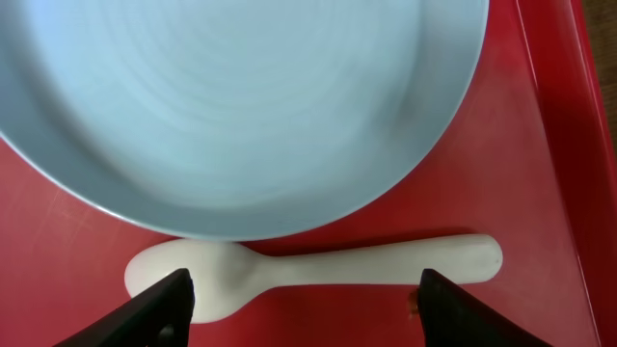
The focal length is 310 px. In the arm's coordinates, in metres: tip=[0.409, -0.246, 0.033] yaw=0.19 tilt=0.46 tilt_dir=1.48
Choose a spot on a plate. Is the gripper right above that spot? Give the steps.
Plate: pixel (228, 117)
Spot straight below the gripper: (294, 252)
Offset right in the picture ≈ -0.028 m
Offset up in the picture ≈ 0.056 m
Picture right, in the arm's axes = (cos(yaw), sin(yaw)) = (cos(0.19), sin(0.19)) = (0.982, 0.189)
Picture up, in the arm's axes = (-sin(yaw), cos(yaw)) = (-0.189, 0.982)
Move = offset right · picture right + offset up · picture up = -0.028 · (0.982, 0.189) + 0.056 · (-0.189, 0.982) = (-0.038, 0.050) m
Target = tip + move = (0.409, -0.246) + (-0.038, 0.050) = (0.371, -0.196) m
Distance to move = √((-0.038)² + 0.050²) = 0.063 m
Lined up (within 0.02 m)? 0.063 ≥ 0.02, so no
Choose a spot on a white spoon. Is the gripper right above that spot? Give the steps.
White spoon: pixel (234, 274)
Spot straight below the gripper: (294, 252)
Offset right in the picture ≈ -0.024 m
Offset up in the picture ≈ -0.005 m
Picture right, in the arm's axes = (cos(yaw), sin(yaw)) = (cos(0.19), sin(0.19)) = (0.982, 0.189)
Picture up, in the arm's axes = (-sin(yaw), cos(yaw)) = (-0.189, 0.982)
Move = offset right · picture right + offset up · picture up = -0.024 · (0.982, 0.189) + (-0.005) · (-0.189, 0.982) = (-0.023, -0.009) m
Target = tip + move = (0.409, -0.246) + (-0.023, -0.009) = (0.386, -0.255) m
Distance to move = √((-0.023)² + (-0.009)²) = 0.025 m
Lined up (within 0.02 m)? 0.025 ≥ 0.02, so no
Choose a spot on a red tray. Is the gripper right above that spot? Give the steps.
Red tray: pixel (513, 181)
Spot straight below the gripper: (294, 252)
Offset right in the picture ≈ 0.104 m
Offset up in the picture ≈ 0.031 m
Picture right, in the arm's axes = (cos(yaw), sin(yaw)) = (cos(0.19), sin(0.19)) = (0.982, 0.189)
Picture up, in the arm's axes = (-sin(yaw), cos(yaw)) = (-0.189, 0.982)
Move = offset right · picture right + offset up · picture up = 0.104 · (0.982, 0.189) + 0.031 · (-0.189, 0.982) = (0.096, 0.050) m
Target = tip + move = (0.409, -0.246) + (0.096, 0.050) = (0.505, -0.196) m
Distance to move = √(0.096² + 0.050²) = 0.108 m
Lined up (within 0.02 m)? 0.108 ≥ 0.02, so no
